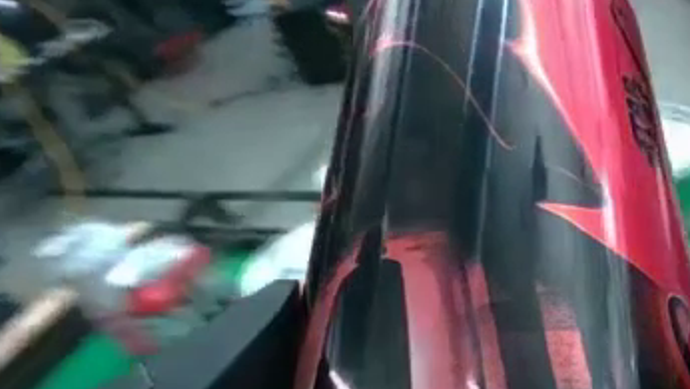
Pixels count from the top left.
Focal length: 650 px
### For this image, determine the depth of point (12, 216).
3.93m.

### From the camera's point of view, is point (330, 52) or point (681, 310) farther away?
Point (330, 52).

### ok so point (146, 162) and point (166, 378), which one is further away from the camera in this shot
Point (146, 162).

